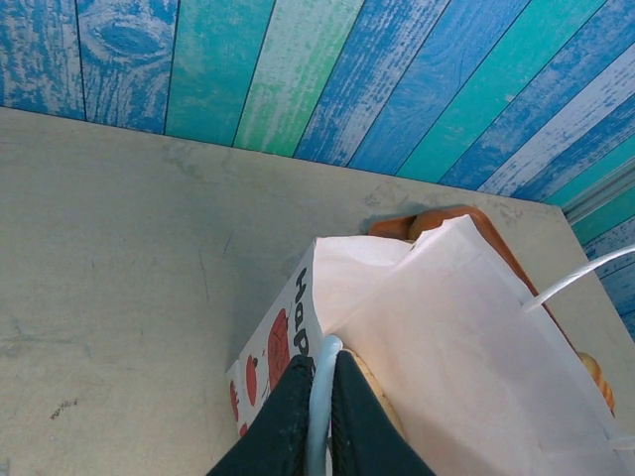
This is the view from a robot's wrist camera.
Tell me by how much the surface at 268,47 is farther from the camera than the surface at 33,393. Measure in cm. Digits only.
13.6

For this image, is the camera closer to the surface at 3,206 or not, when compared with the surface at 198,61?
yes

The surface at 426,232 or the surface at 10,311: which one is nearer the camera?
surface at 426,232

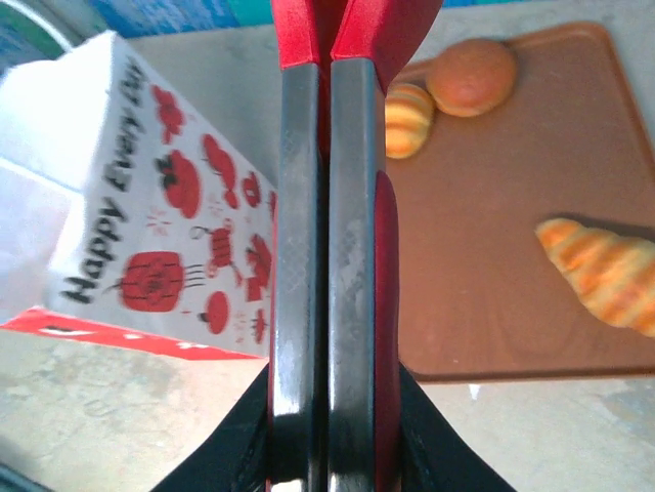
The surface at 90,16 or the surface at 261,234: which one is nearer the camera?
surface at 261,234

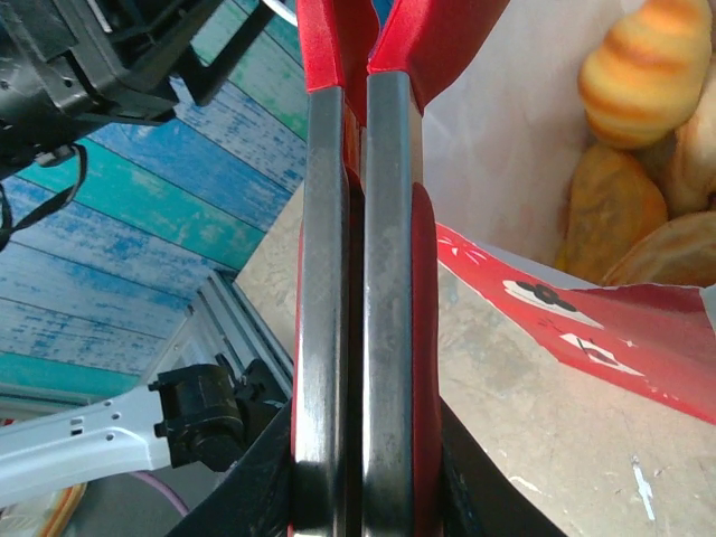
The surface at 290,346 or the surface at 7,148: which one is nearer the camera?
surface at 7,148

